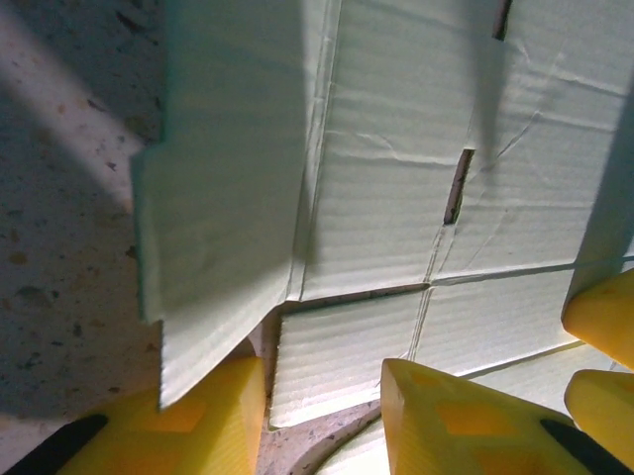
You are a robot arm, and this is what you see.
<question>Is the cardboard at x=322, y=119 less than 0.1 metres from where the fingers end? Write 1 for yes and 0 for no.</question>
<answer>1</answer>
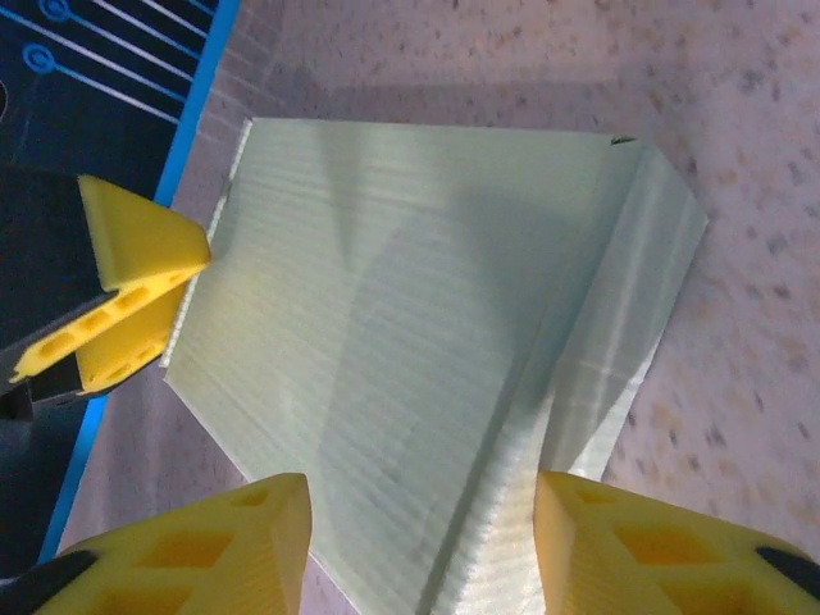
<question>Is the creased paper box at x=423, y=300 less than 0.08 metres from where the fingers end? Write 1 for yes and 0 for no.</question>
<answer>1</answer>
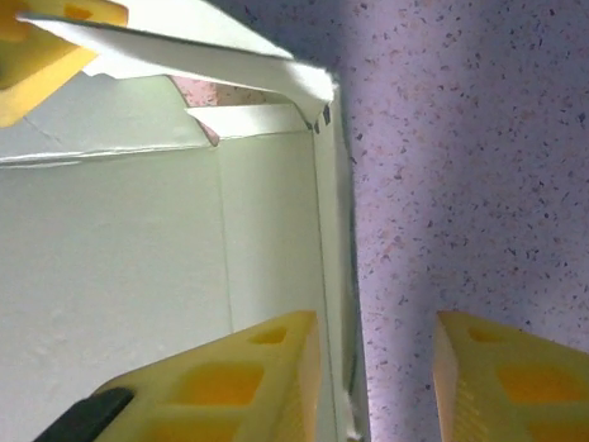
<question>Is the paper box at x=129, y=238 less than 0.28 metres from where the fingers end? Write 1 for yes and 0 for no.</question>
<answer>1</answer>
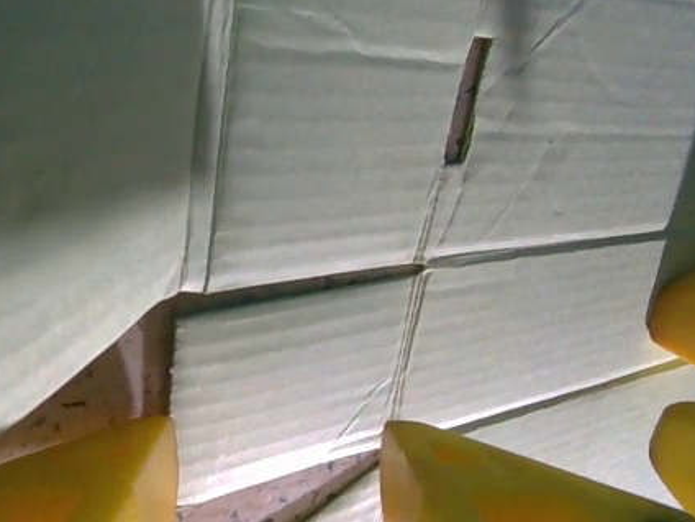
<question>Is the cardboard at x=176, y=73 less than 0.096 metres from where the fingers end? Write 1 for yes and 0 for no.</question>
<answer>1</answer>
